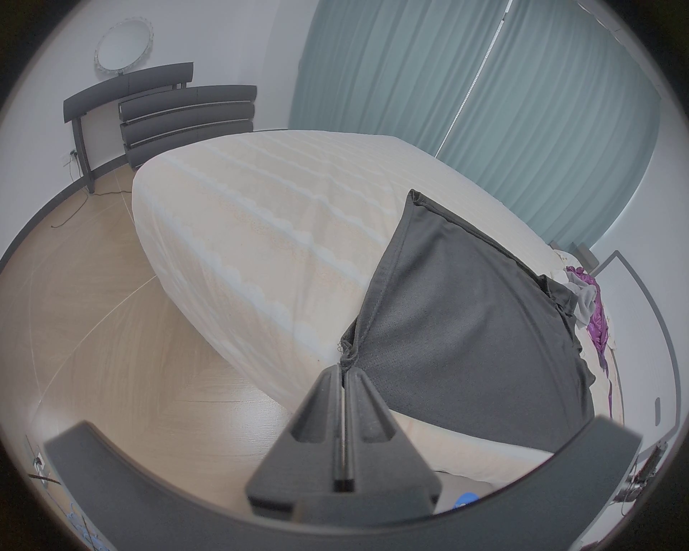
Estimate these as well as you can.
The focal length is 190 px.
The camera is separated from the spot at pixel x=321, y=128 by 163.1 centimetres.
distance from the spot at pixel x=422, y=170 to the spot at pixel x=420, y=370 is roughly 67.8 centimetres
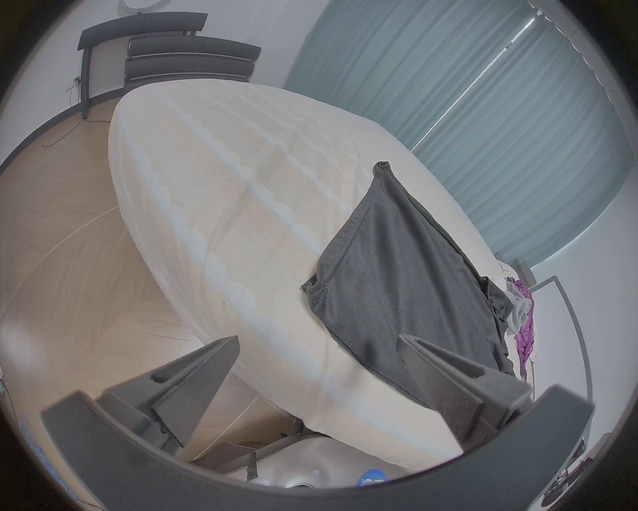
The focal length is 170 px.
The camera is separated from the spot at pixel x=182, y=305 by 16.1 centimetres.
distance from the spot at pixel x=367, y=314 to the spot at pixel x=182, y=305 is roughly 19.8 centimetres
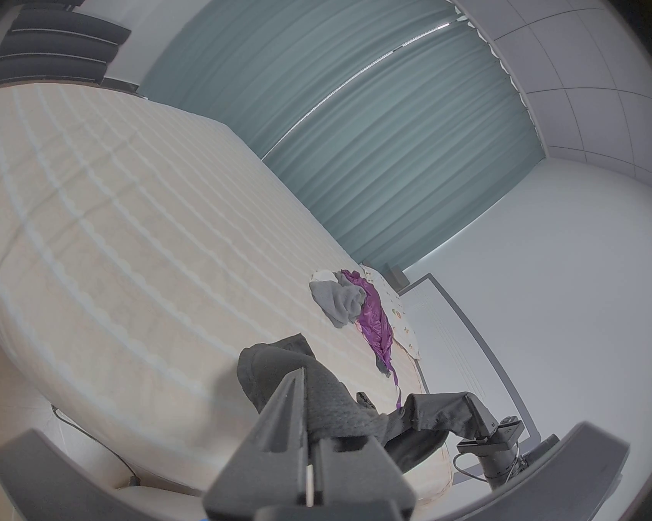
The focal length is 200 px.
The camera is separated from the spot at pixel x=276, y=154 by 153.3 centimetres.
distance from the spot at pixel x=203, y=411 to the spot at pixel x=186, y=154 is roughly 67.1 centimetres
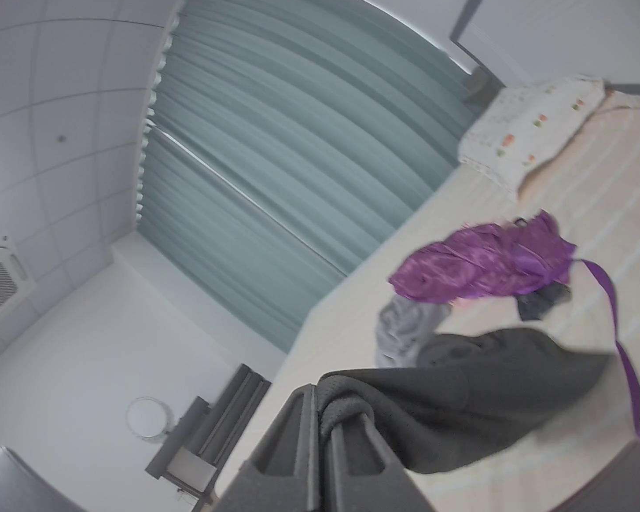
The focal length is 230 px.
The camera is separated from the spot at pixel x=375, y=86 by 122.9 centimetres.
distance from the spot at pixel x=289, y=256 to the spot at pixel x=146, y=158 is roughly 199.6 centimetres
